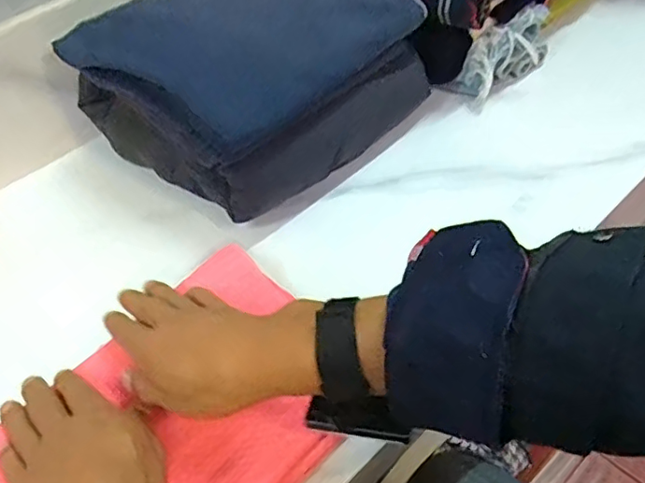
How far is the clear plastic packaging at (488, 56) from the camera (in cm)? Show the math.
Endpoints: (440, 88), (548, 14)
Physical size ≈ 14.9 cm
Size in pixels = √((548 − 440)² + (88 − 14)²) = 131 px
Focal length ≈ 580 px
Distance = focal length × physical size / size in pixels = 580 × 14.9 / 131 = 66.0 cm
